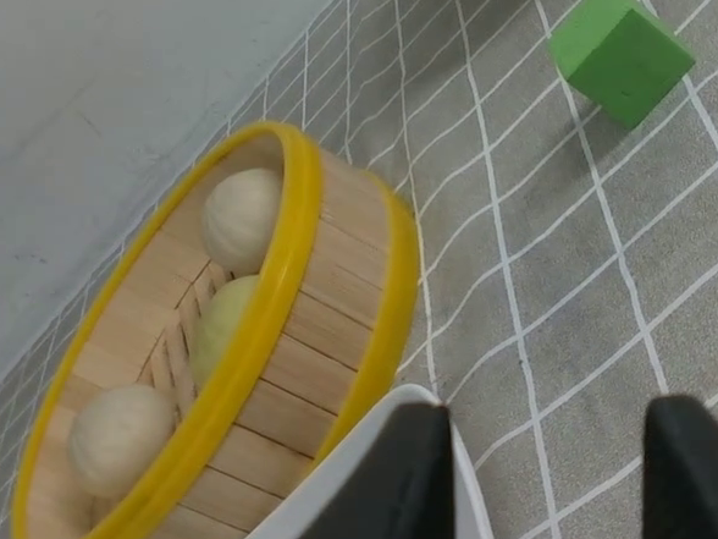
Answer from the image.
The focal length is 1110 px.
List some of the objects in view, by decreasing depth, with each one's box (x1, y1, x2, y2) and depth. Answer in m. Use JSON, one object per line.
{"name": "yellow round object", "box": [203, 167, 283, 276], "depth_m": 0.514}
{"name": "yellow round object", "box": [67, 384, 176, 499], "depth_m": 0.489}
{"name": "yellow round object", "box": [189, 275, 259, 387], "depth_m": 0.442}

